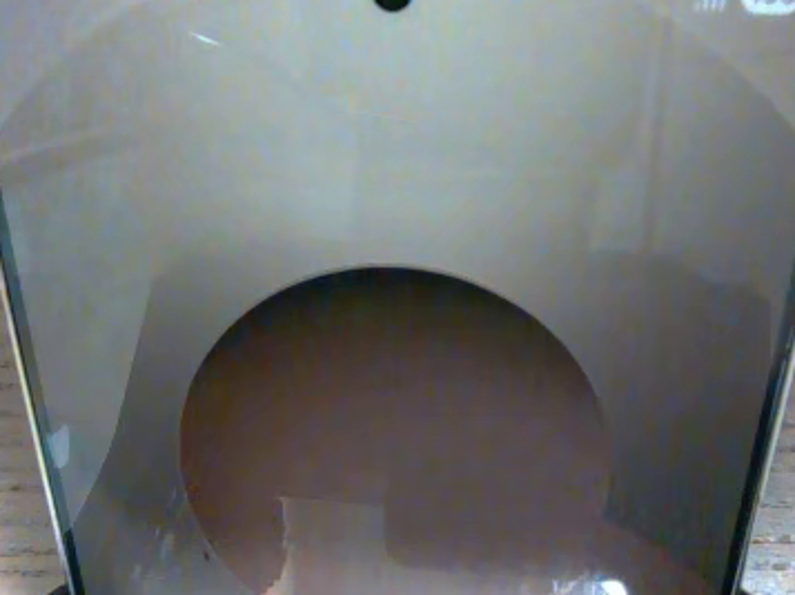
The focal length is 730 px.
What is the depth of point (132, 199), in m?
0.070
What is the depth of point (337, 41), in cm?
6.3
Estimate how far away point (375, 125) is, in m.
0.067
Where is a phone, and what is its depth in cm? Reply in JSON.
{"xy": [406, 206], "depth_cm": 7.0}
